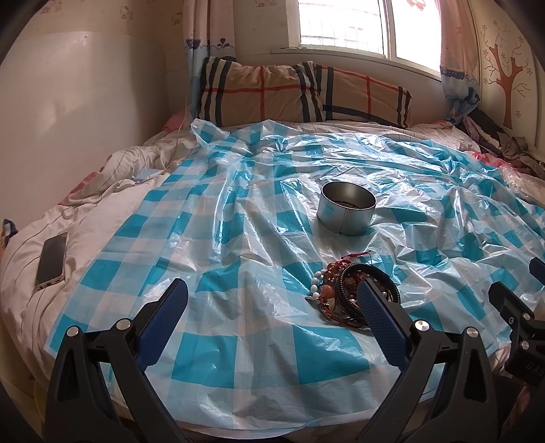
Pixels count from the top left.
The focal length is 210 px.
I want to know how far the spot at (176,169) is from the camera. [cm] Roughly is fine. Just the number. -> 55
The spot at (222,260) or the spot at (267,145), which one's closer? -> spot at (222,260)
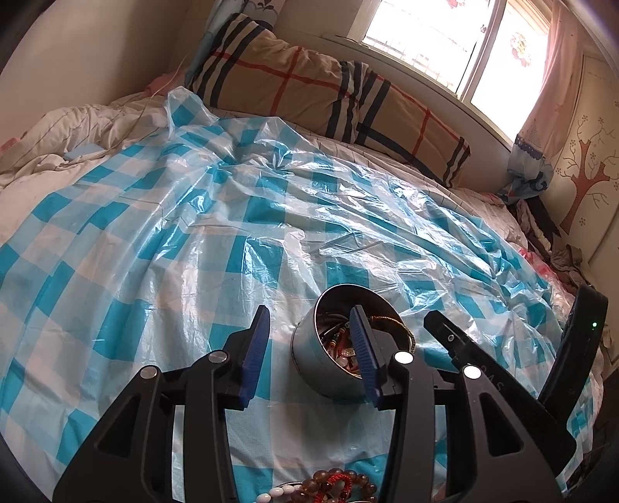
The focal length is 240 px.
I want to know how far the spot at (139,83) is from the camera. [cm] Roughly is fine. Just the number. -> 60
The spot at (427,311) or the spot at (339,222), which one's closer? -> spot at (427,311)
